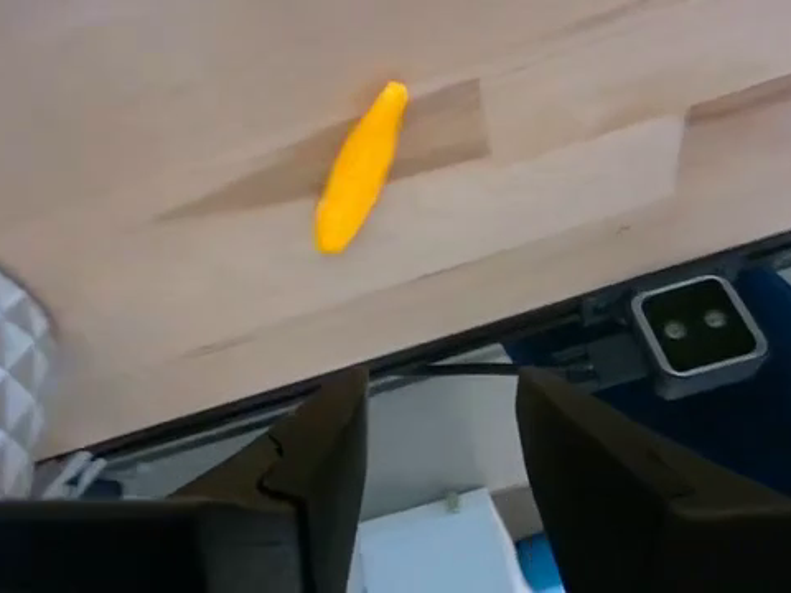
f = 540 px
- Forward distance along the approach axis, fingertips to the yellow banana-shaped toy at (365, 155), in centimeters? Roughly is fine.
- 8 cm.
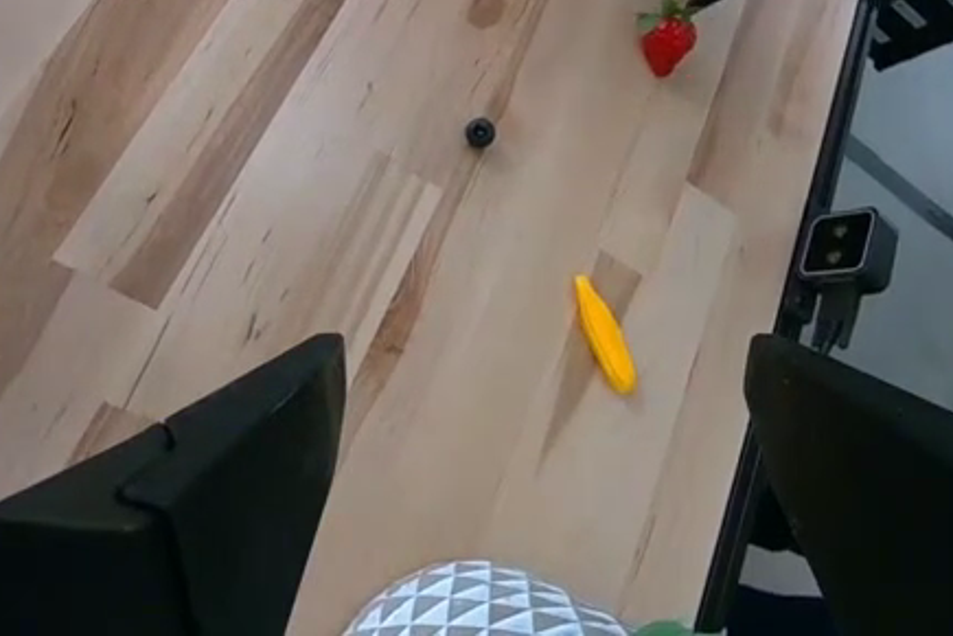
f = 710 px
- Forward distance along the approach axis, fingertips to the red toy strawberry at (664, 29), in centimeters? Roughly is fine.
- 35 cm.
